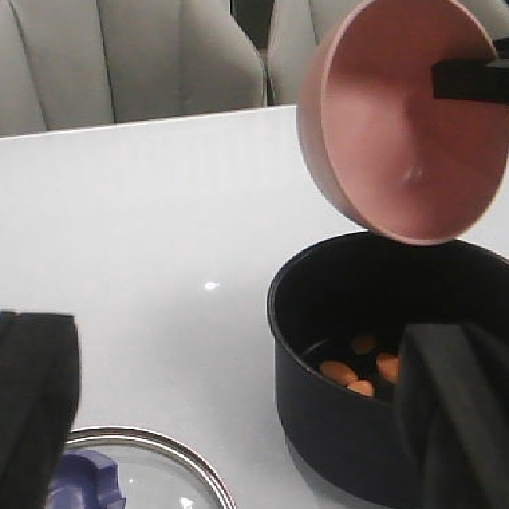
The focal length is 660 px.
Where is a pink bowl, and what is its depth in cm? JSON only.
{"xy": [409, 164], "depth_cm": 38.2}
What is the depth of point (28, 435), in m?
0.085
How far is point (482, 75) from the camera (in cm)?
35.0
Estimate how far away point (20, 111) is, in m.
1.054
